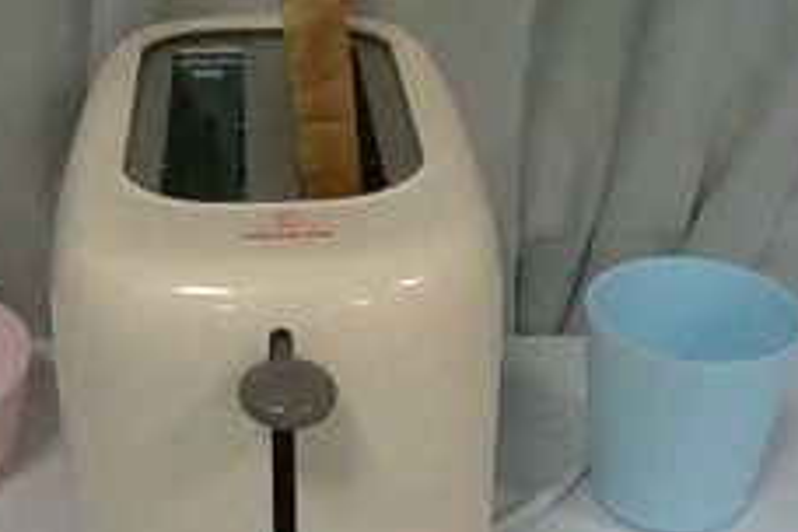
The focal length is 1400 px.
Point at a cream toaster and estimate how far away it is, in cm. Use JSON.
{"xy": [278, 358], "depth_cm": 35.0}
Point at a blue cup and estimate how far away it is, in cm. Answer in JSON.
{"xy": [698, 407], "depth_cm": 47.3}
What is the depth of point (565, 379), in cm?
59.8
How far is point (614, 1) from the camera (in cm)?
53.1
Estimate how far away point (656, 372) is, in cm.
47.2
